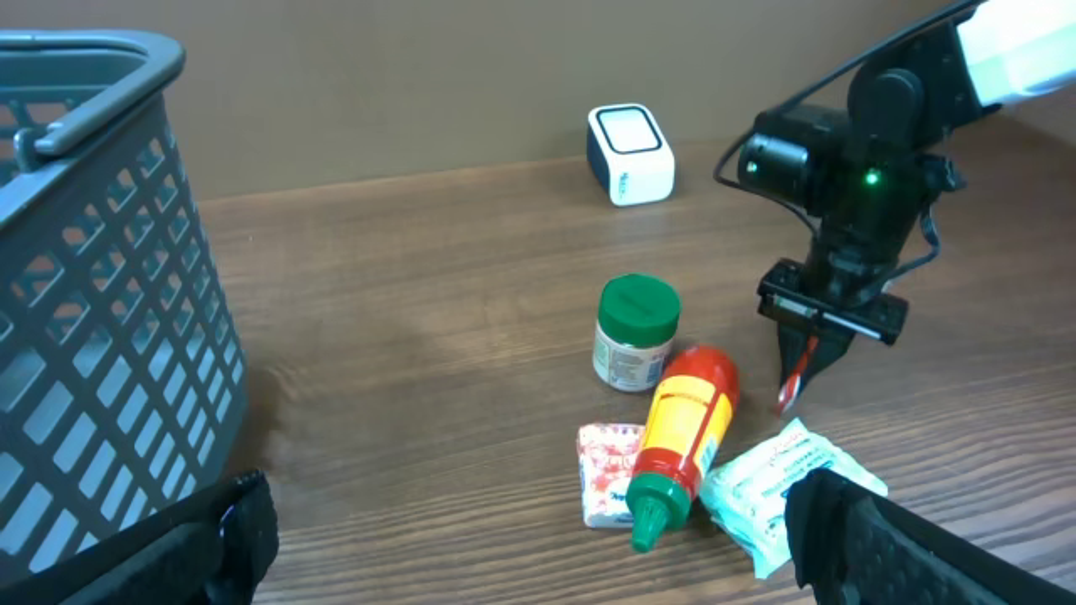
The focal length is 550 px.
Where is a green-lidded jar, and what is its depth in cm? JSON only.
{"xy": [641, 301], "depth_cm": 44.6}
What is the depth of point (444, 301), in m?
0.570
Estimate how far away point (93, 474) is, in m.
0.258
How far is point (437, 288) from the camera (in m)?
0.587
